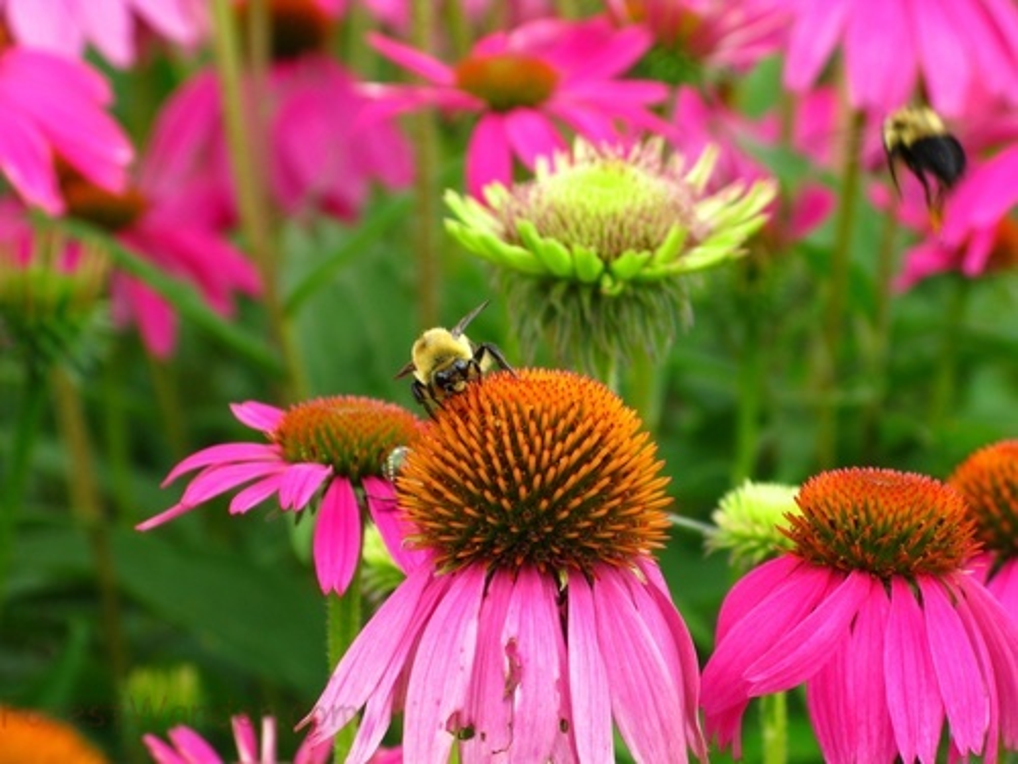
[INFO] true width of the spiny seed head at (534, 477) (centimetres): 3.9
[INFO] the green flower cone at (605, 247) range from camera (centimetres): 49.1
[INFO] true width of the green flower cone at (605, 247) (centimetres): 5.1
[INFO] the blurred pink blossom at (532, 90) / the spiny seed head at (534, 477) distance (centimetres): 22.7
